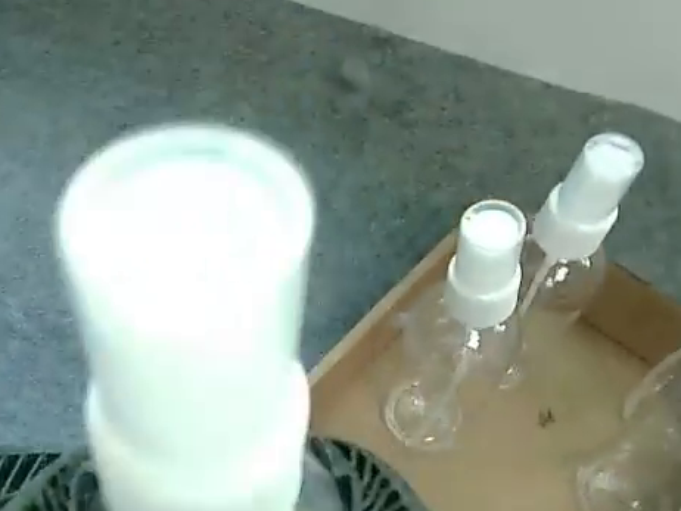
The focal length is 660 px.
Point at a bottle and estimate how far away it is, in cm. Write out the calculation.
Position in the image: (462, 339)
Edge pixels: (419, 301), (515, 358)
Size in the image = sqrt((515 - 419)^2 + (358 - 301)^2) = 112 px
Physical size: about 3.9 cm
Depth = focal length * physical size / size in the image = 660 * 3.9 / 112 = 23.0 cm
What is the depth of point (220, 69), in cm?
43.8
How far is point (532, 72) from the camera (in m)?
0.409
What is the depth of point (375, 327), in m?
0.298
